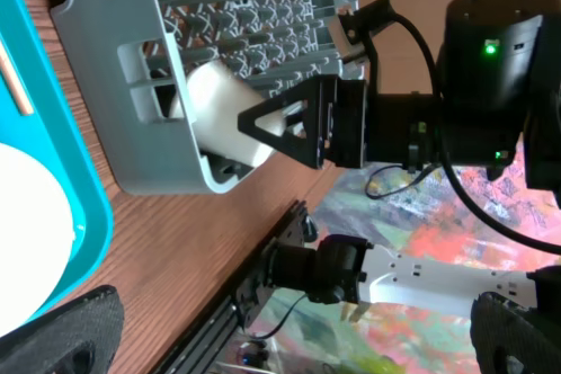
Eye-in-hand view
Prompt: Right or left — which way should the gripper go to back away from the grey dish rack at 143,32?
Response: right

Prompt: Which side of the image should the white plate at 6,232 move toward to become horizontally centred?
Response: right

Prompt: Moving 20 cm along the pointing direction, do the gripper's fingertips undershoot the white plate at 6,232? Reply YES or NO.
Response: NO

